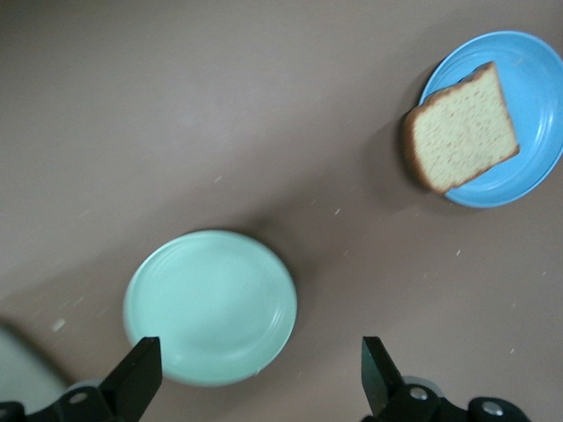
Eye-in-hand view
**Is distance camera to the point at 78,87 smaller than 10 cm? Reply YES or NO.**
NO

